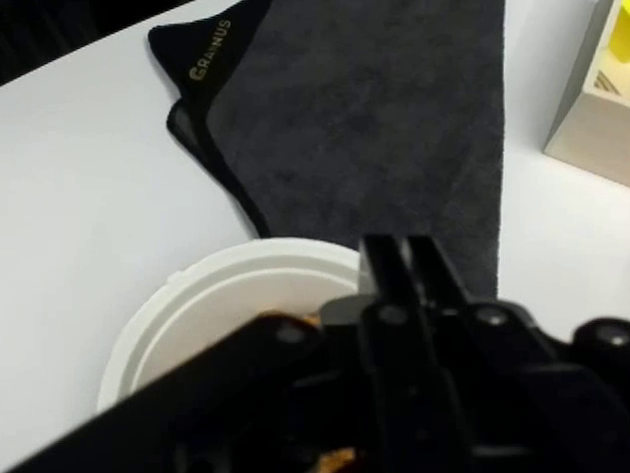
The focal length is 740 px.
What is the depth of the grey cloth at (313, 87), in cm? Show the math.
Physical size ≈ 19.0 cm
Edges: (178, 86), (501, 89)
Apparent size = √((501 - 178)² + (89 - 86)²) = 323 px
Depth = focal length × physical size / apparent size = 740 × 19.0 / 323 = 43.5 cm
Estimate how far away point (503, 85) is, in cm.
43.5
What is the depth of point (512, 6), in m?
0.481
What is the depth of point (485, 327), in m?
0.125
